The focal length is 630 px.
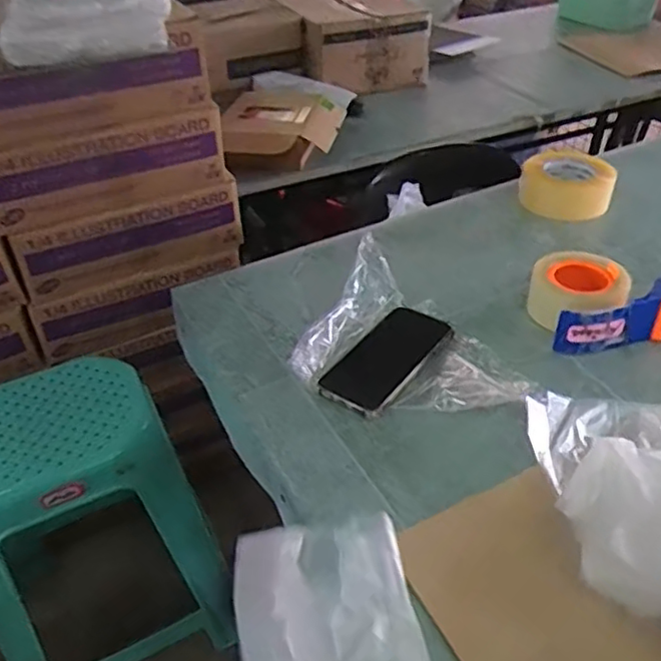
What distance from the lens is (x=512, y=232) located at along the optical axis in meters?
0.921

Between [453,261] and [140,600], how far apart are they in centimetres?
137.9

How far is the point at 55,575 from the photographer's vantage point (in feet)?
5.395

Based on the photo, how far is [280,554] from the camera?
465 mm

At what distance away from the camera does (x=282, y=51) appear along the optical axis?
1964 millimetres

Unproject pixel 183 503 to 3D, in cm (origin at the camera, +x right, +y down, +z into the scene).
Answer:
(-26.9, 31.7, 115.8)

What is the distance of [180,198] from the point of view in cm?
128.0

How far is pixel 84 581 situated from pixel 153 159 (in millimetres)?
1125

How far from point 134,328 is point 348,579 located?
1.052 metres

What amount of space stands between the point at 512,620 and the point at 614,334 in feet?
1.139

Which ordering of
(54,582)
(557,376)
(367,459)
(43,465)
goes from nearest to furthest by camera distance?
(367,459)
(557,376)
(43,465)
(54,582)

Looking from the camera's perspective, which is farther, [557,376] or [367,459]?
[557,376]

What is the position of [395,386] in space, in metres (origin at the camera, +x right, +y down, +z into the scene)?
(0.069, 0.060, 0.678)

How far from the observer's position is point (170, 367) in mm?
1478

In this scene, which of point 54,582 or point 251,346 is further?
point 54,582

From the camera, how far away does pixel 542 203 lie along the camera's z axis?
3.231 feet

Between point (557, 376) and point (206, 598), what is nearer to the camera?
point (557, 376)

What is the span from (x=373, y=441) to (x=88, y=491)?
0.627m

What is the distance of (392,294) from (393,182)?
2.033 feet

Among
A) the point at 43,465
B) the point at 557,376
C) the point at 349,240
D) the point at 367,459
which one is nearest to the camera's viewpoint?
the point at 367,459

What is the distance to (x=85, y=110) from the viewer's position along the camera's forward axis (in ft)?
3.831

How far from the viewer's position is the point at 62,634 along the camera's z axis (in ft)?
5.567

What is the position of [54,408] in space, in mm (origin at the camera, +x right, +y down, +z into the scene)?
(-496, 140, 1135)
